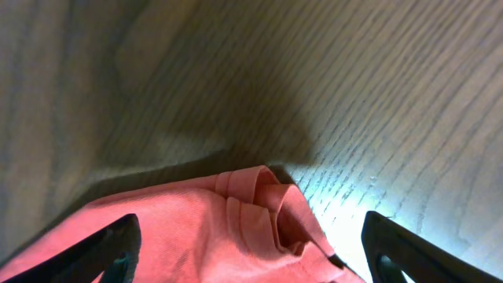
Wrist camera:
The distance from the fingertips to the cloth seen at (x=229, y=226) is 0.5 inches.
